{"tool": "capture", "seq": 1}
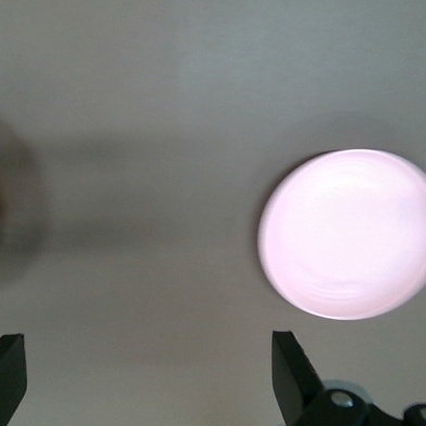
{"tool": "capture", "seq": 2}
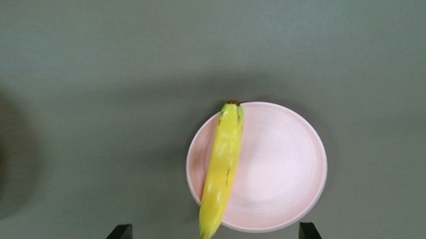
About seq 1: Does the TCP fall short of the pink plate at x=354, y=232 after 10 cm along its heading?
yes

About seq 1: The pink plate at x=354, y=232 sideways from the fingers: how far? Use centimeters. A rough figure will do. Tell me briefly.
21 cm right.

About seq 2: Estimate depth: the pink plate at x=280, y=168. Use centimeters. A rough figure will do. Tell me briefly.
It's roughly 41 cm from the lens.

